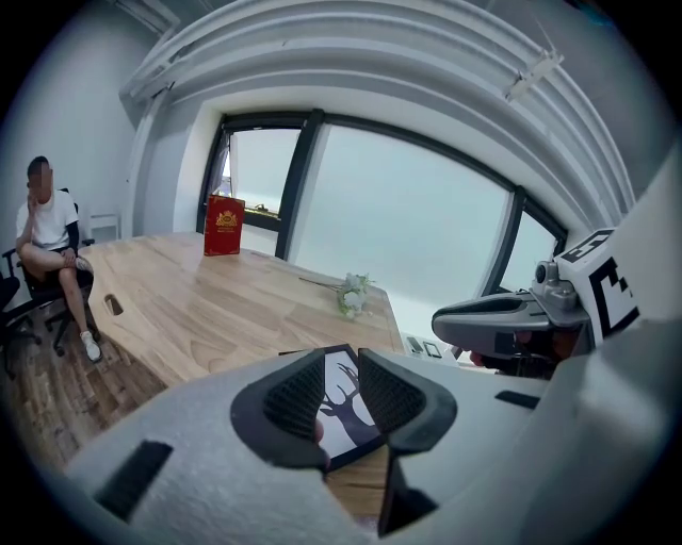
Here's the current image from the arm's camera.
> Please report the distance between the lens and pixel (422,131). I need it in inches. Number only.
31.6
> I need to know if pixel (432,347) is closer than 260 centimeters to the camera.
yes
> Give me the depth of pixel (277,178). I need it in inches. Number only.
47.3
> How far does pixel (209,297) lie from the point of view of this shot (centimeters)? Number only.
35.6
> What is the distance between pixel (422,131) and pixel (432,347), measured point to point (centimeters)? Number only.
153.0
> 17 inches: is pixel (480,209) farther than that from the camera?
yes
